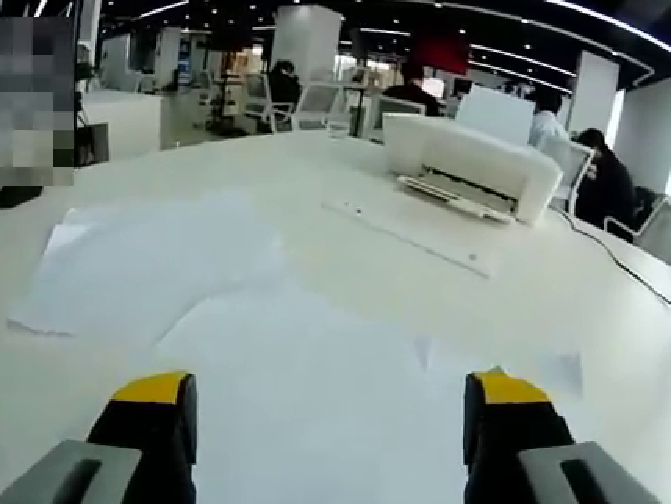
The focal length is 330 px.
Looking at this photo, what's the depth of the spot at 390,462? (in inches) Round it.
7 inches
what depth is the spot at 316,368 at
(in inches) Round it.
10 inches
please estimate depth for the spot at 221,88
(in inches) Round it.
165 inches
